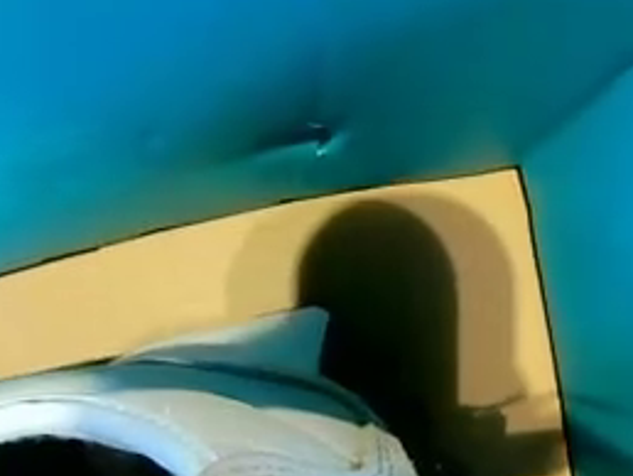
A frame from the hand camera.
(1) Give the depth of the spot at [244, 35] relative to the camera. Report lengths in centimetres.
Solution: Roughly 7.3 cm from the viewpoint.
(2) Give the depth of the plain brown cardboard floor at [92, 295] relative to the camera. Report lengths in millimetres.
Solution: Estimated at 166 mm.
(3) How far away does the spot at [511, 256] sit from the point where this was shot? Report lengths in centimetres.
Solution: It's about 16.3 cm away.
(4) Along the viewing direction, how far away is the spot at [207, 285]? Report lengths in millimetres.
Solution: Its depth is about 165 mm.
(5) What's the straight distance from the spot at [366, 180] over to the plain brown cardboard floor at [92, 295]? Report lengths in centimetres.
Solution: Best guess: 10.0 cm.
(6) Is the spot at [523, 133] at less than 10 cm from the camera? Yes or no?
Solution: no
